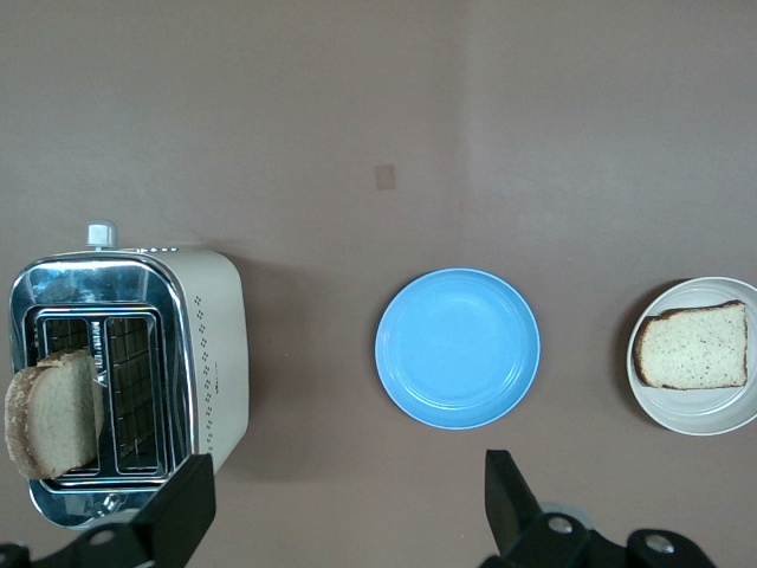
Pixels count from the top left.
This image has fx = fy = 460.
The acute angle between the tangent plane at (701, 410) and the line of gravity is 79 degrees.
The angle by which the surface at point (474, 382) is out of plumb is 86 degrees.
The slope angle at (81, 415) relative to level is 82 degrees.
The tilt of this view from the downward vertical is 5 degrees.
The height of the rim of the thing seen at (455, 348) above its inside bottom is 13 mm.
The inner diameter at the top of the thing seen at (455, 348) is 184 mm.
